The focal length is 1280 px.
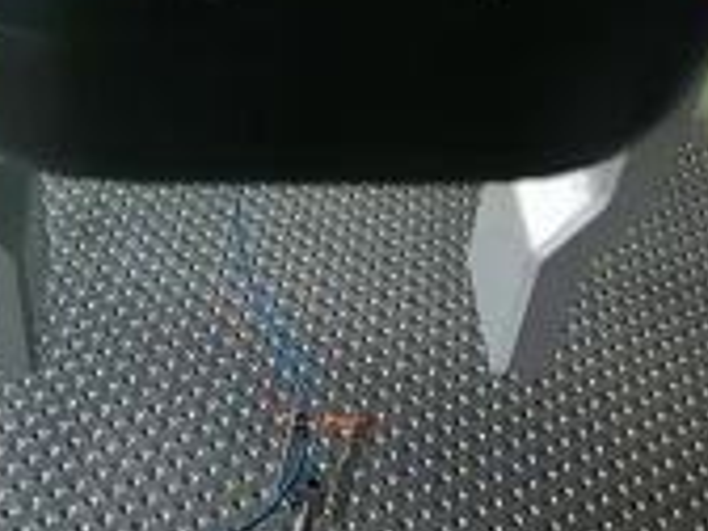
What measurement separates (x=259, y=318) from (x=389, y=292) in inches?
3.84

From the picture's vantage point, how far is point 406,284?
0.883 m

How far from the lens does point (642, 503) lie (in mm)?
759

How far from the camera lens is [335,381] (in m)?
0.792

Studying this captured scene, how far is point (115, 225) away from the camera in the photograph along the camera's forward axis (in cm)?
87.9

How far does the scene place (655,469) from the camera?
2.568 ft

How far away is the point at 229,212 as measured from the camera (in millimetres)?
915

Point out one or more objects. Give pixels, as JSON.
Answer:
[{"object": "small clip", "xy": [330, 423]}]

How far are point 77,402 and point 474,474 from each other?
23.3 centimetres

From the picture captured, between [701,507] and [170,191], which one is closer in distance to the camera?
[701,507]

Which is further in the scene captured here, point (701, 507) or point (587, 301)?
point (587, 301)

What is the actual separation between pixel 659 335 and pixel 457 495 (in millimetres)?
225

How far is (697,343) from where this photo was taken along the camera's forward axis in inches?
34.95

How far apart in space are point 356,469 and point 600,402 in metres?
0.176

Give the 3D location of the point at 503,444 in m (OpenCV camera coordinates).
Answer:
(0.087, 0.106, 0.776)

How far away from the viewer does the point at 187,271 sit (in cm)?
85.1

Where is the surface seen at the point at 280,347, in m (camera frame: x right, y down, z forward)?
(-0.046, 0.052, 0.808)
